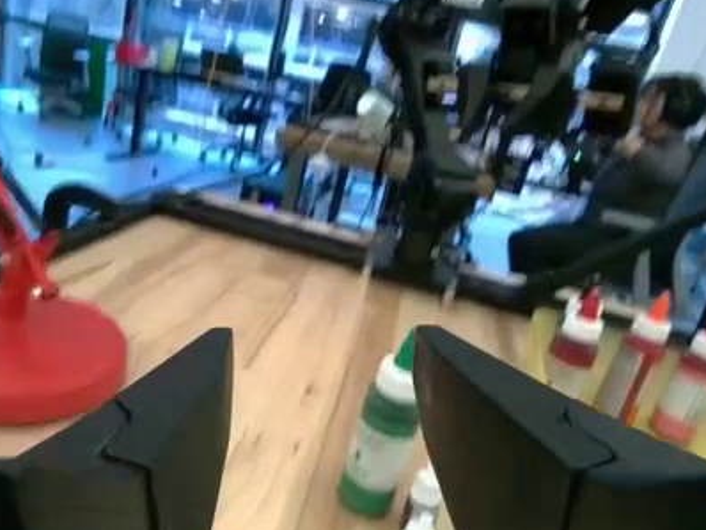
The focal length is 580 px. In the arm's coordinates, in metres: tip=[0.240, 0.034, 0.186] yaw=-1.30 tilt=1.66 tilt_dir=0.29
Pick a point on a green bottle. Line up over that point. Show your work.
Green bottle: at (378, 428)
Spot straight below the gripper: below the image
Error right in the image ~ 0.075 m
Error up in the image ~ 0.190 m
Image right, in the arm's axes = (cos(yaw), sin(yaw)) = (cos(-1.30), sin(-1.30)) = (0.267, -0.964)
Image up, in the arm's axes = (-sin(yaw), cos(yaw)) = (0.964, 0.267)
Move = error right * image right + error up * image up = 0.075 * (0.267, -0.964) + 0.190 * (0.964, 0.267) = (0.203, -0.022) m
New position = tip + move = (0.240, 0.034) + (0.203, -0.022) = (0.443, 0.012) m
Distance to move = sqrt(0.203**2 + (-0.022)**2) = 0.204 m
Lined up before the move (within 0.02 m)? 0.204 >= 0.02, so no
